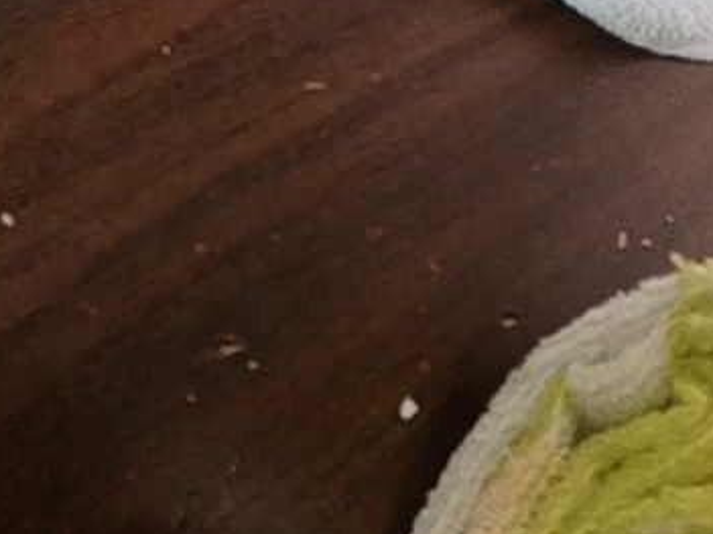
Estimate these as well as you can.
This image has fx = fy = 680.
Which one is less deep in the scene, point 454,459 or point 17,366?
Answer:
Point 17,366
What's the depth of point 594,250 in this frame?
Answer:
11.4 cm
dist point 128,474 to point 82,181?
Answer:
3.4 cm
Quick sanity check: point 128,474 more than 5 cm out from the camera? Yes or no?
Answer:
Yes
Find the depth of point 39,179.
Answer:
7.1 cm
